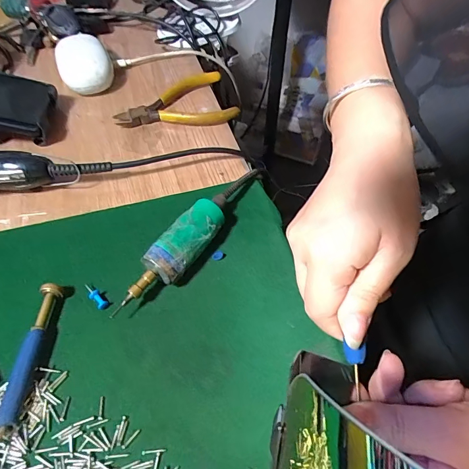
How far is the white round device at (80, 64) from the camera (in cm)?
42.2
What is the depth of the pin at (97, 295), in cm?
25.3
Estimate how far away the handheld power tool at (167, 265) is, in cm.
25.8
